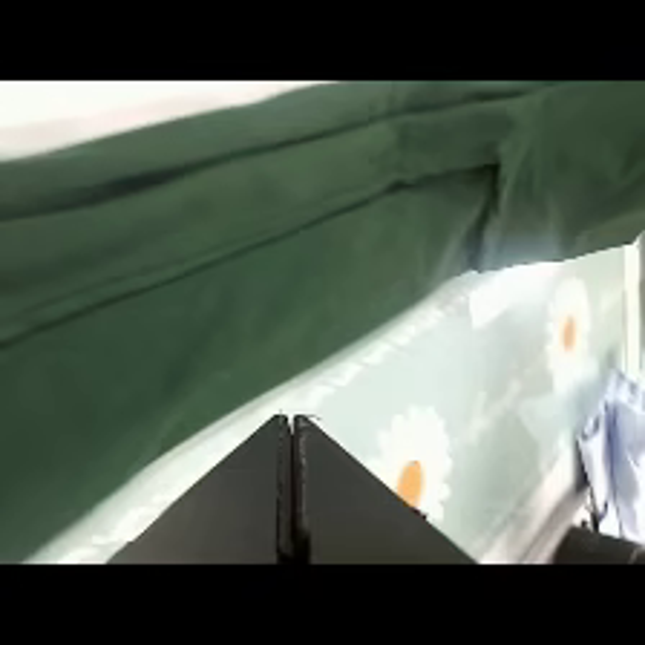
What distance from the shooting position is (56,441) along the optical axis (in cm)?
26.2

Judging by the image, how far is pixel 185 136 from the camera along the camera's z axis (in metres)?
0.30

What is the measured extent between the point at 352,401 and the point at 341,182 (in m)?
0.14

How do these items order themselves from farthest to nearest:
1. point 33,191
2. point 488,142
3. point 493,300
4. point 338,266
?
point 493,300
point 488,142
point 338,266
point 33,191

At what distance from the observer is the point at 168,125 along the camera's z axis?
0.30 meters

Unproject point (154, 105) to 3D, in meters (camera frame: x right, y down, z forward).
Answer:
(-0.065, -0.102, 0.308)

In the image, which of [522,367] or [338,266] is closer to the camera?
[338,266]

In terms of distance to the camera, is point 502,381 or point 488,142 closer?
point 488,142

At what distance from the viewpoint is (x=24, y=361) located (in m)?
0.25

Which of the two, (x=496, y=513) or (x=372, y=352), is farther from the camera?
(x=496, y=513)

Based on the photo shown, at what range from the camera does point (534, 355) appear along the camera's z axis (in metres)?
0.64

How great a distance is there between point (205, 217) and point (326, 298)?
0.301ft

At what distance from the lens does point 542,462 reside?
68.1 centimetres

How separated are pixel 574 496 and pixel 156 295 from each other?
2.026 feet

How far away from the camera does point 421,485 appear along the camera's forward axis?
51.0 cm

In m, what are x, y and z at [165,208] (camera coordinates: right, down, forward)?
(-0.055, -0.051, 0.282)

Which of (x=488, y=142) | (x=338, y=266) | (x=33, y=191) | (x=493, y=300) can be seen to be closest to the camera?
(x=33, y=191)

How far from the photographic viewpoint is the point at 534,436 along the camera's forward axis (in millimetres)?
657

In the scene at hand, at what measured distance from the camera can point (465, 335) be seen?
53.7cm

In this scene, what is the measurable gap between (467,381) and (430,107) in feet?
0.73

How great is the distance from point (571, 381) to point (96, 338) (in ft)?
1.88

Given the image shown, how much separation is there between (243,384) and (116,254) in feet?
0.32

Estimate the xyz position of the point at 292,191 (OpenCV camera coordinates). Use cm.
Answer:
(-0.4, -6.9, 33.4)
